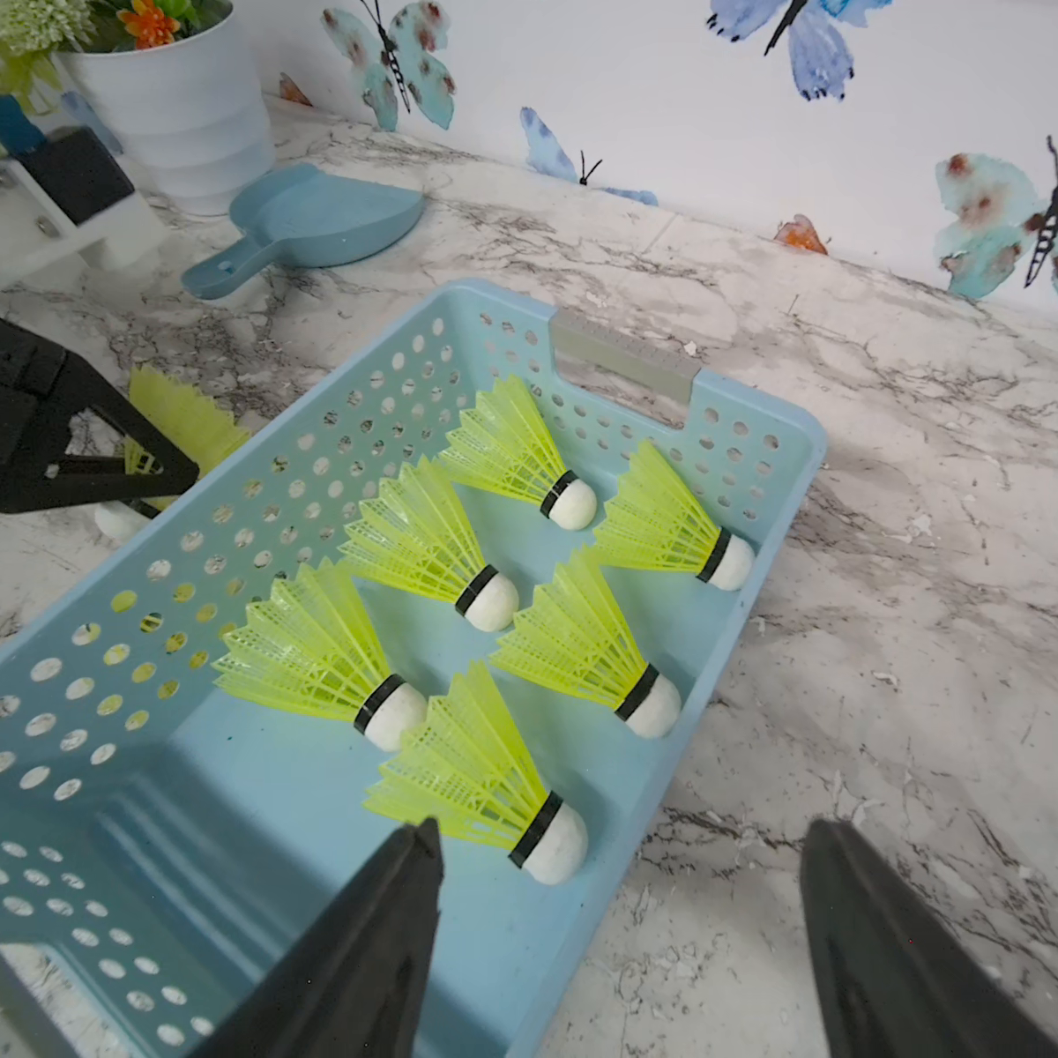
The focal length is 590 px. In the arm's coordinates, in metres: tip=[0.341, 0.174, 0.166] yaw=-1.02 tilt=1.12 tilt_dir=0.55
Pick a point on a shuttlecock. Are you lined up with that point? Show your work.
Shuttlecock: at (304, 663)
Spot straight below the gripper: (611, 947)
Offset right in the image ≈ -0.124 m
Offset up in the image ≈ 0.086 m
Image right, in the arm's axes = (cos(yaw), sin(yaw)) = (cos(-1.02), sin(-1.02)) = (0.523, -0.852)
Image up, in the arm's axes = (-sin(yaw), cos(yaw)) = (0.852, 0.523)
Move = offset right × image right + offset up × image up = -0.124 × (0.523, -0.852) + 0.086 × (0.852, 0.523) = (0.008, 0.151) m
New position = tip + move = (0.341, 0.174) + (0.008, 0.151) = (0.349, 0.325) m
Length of the move = √(0.008² + 0.151²) = 0.151 m
Lined up (within 0.02 m)? 0.151 ≥ 0.02, so no
